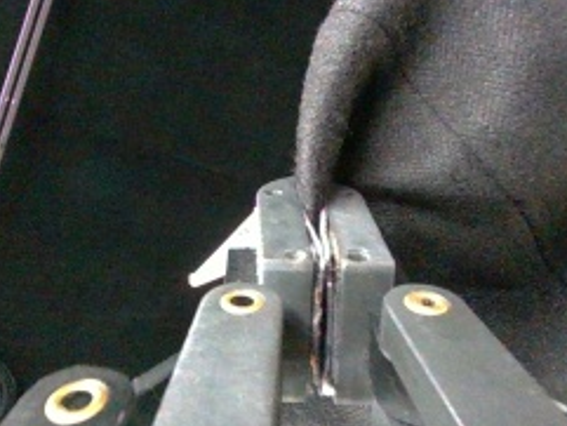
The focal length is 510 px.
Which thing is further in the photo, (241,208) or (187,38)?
(241,208)

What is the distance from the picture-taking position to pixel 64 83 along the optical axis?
1056 millimetres

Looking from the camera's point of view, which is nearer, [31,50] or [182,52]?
[31,50]

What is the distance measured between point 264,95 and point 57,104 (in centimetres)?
46.5

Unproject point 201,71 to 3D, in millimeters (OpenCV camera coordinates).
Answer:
(-188, -321, 1141)

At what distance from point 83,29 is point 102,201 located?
1.275 ft

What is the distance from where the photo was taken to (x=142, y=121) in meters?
1.14

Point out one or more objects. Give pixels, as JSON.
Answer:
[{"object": "cloth", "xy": [561, 118]}]

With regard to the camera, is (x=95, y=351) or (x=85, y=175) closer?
(x=85, y=175)

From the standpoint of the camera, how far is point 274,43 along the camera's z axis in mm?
1165

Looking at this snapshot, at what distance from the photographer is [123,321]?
4.369ft

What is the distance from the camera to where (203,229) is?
1.30m

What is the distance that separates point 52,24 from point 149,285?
66.3 cm

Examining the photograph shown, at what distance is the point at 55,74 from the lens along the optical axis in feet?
3.42

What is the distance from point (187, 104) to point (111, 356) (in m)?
0.70

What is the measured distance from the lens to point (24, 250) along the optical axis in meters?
1.17

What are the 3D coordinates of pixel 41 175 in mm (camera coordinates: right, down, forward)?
(-544, -85, 1117)

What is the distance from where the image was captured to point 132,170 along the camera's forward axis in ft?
3.87
